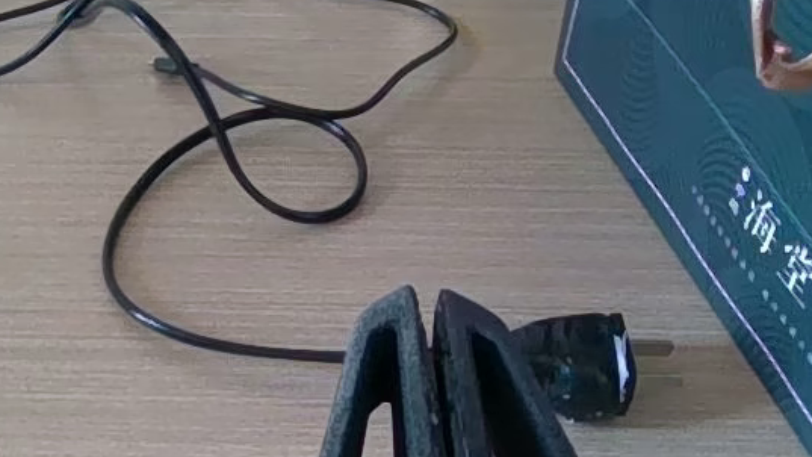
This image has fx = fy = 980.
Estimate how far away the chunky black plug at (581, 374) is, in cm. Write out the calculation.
Real size ≈ 3.2 cm
Edges: (566, 315), (594, 423)
Size in pixels = √((594 − 566)² + (423 − 315)²) = 112 px
Depth = focal length × real size / size in pixels = 980 × 3.2 / 112 = 28.0 cm
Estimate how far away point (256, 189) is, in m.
0.345
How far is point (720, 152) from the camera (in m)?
0.294
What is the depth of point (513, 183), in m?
0.361
